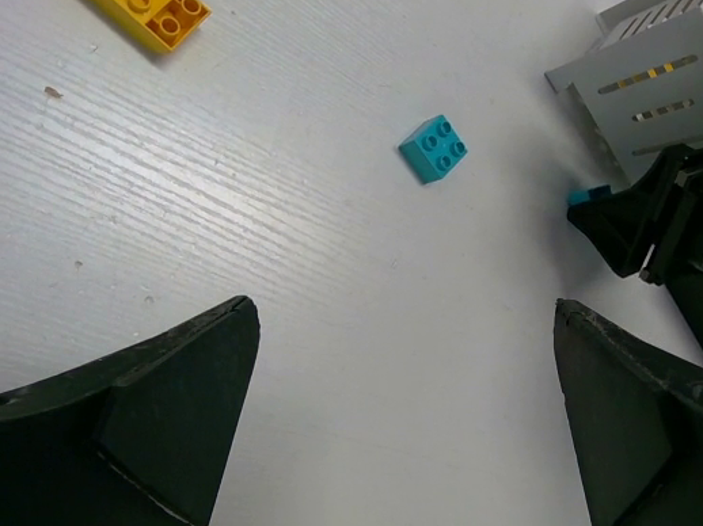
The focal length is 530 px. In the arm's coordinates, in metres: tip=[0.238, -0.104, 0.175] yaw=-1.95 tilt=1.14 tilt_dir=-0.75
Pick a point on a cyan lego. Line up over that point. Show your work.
Cyan lego: pixel (434, 149)
Going straight down, the gripper lands at: (222, 313)
Gap right in the picture ≈ 0.121 m
Gap up in the picture ≈ 0.106 m
Picture right, in the arm's axes = (cos(yaw), sin(yaw)) = (cos(-1.95), sin(-1.95)) = (-0.370, -0.929)
Picture up, in the arm's axes = (-sin(yaw), cos(yaw)) = (0.929, -0.370)
Move = gap right · picture right + gap up · picture up = 0.121 · (-0.370, -0.929) + 0.106 · (0.929, -0.370) = (0.054, -0.152) m
New position = tip + move = (0.238, -0.104) + (0.054, -0.152) = (0.292, -0.256) m
Distance to move = √(0.054² + (-0.152)²) = 0.161 m
Lined up already (within 0.02 m)? 0.161 ≥ 0.02, so no
